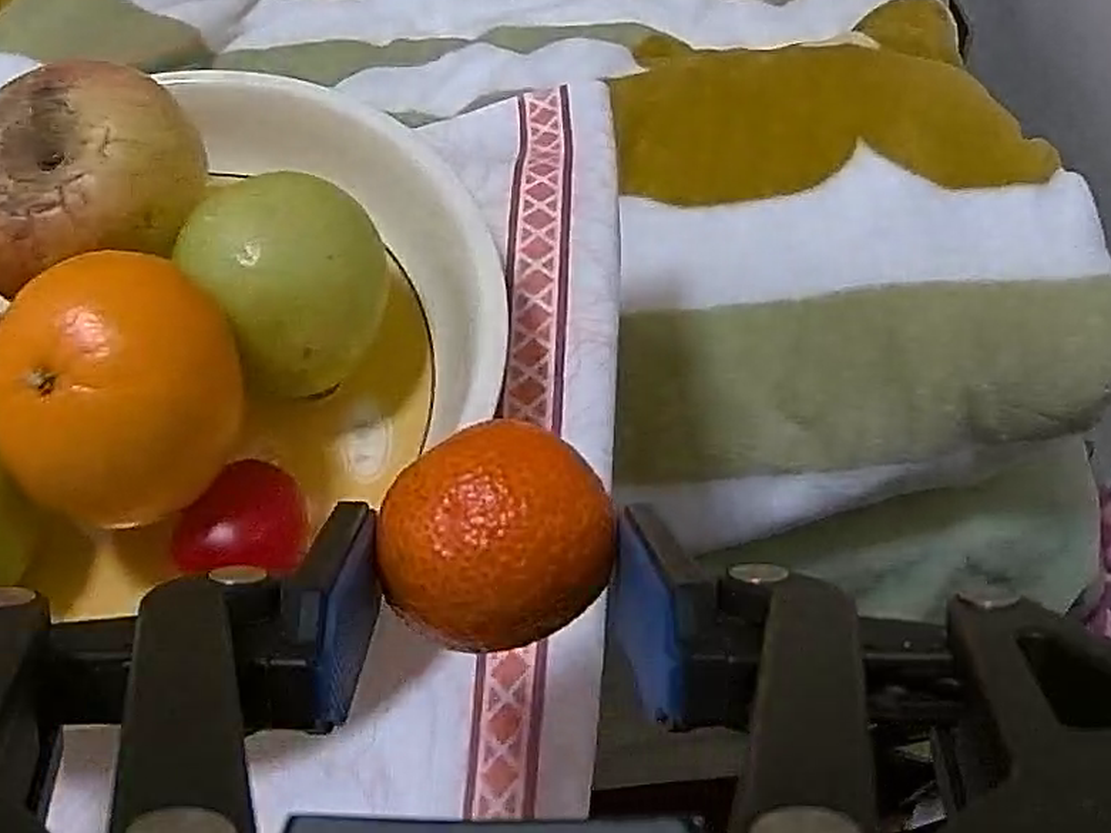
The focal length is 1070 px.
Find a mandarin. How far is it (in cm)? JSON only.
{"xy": [497, 534], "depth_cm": 12.7}
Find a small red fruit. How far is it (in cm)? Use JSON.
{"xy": [241, 516], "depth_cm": 22.2}
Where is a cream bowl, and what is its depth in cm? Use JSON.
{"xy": [433, 214], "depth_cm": 27.9}
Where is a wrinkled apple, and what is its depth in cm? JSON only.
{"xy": [77, 174], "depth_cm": 25.0}
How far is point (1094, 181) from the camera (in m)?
0.749
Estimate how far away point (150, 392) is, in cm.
20.1
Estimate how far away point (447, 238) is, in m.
0.272
